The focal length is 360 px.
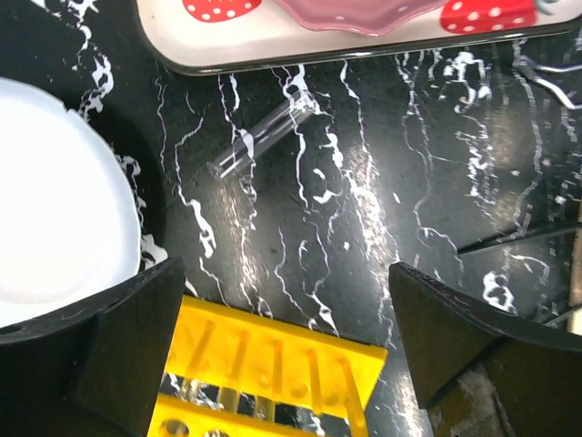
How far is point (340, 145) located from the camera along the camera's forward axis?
0.959 feet

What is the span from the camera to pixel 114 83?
0.280 meters

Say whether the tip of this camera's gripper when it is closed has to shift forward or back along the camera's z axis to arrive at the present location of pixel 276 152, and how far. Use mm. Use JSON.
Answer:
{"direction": "forward", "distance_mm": 144}

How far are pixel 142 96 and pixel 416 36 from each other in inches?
8.53

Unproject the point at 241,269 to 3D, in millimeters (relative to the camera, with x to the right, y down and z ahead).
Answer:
(-46, 43, 318)

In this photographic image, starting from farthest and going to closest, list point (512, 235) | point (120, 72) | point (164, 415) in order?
point (512, 235)
point (120, 72)
point (164, 415)

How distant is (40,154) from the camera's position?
0.276 metres

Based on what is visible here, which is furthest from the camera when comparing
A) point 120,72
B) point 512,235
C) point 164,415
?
point 512,235

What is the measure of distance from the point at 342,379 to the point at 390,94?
250mm

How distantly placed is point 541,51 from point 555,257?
0.576 feet

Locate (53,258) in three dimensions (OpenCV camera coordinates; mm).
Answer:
(-206, 31, 303)

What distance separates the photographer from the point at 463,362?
0.087m

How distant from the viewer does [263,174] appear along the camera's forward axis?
0.298m

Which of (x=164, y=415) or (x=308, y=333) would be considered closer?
(x=164, y=415)

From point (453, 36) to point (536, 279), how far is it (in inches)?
8.90

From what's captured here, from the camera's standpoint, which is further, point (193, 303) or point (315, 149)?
point (193, 303)

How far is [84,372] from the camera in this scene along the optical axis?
0.246ft

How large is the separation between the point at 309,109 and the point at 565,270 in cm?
27.3

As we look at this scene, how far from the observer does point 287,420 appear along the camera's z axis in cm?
35.8

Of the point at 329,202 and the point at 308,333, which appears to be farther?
the point at 308,333

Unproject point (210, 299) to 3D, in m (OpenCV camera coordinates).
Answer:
(-0.075, 0.072, 0.326)

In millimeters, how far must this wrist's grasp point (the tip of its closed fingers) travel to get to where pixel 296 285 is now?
177

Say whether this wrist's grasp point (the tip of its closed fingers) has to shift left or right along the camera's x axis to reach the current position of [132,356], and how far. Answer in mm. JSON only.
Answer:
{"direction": "left", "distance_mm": 43}

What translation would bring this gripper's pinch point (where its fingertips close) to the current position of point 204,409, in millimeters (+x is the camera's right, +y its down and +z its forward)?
(-56, 103, 80)

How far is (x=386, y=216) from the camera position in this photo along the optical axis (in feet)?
1.007

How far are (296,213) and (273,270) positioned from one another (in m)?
0.057

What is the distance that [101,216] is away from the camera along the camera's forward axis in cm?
27.9
